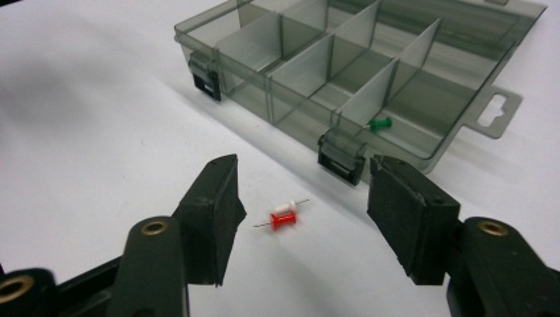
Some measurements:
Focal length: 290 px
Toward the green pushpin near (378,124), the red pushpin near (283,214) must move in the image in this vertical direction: up.
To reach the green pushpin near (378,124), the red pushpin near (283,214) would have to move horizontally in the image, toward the right.
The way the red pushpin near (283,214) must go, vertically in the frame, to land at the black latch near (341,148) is up.
